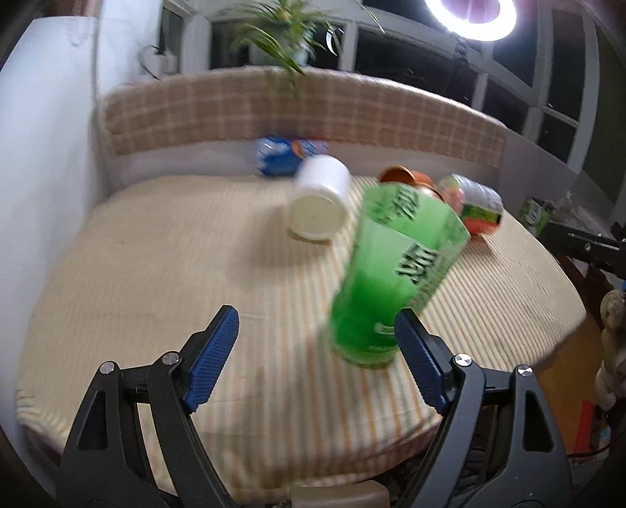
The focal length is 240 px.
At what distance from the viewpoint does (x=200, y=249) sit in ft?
0.81

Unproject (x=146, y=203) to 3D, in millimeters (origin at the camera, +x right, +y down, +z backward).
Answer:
(-268, -71, -314)

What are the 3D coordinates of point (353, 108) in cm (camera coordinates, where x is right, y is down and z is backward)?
(7.4, -25.5, -38.7)

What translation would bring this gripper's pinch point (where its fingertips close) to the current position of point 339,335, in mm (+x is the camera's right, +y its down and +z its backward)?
(18, 27, -31)

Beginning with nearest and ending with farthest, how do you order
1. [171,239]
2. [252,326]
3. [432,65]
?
[252,326] → [171,239] → [432,65]

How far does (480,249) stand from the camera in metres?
0.31

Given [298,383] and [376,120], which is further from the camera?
[376,120]

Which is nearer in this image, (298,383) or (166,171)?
(298,383)

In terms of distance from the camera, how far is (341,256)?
0.27 meters

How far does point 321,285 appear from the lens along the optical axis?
0.23 meters

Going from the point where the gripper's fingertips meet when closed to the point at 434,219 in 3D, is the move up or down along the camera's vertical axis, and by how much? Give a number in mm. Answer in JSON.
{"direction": "up", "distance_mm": 52}

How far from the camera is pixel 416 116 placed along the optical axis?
406 millimetres

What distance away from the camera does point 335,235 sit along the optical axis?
0.961 ft

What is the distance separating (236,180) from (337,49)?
100.1cm

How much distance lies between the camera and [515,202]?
2.012 feet

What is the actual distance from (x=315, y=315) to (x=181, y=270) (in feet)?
0.47

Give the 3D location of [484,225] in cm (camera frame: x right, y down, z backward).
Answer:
(25.9, -3.4, -29.8)

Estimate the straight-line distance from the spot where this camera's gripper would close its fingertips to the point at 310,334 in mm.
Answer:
67

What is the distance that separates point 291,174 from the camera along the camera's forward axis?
410 mm

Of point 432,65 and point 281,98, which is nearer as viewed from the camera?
point 281,98

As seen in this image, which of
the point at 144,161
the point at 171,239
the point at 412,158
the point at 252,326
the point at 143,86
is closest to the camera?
the point at 252,326

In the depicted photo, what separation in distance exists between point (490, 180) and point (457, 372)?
704 millimetres

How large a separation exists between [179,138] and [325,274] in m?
0.37

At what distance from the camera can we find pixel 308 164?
11.48 inches

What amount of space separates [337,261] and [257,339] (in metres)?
0.12

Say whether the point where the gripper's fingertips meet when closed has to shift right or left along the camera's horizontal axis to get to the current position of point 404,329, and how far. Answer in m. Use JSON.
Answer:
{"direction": "right", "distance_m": 0.041}

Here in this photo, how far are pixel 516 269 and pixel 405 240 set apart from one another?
335 mm
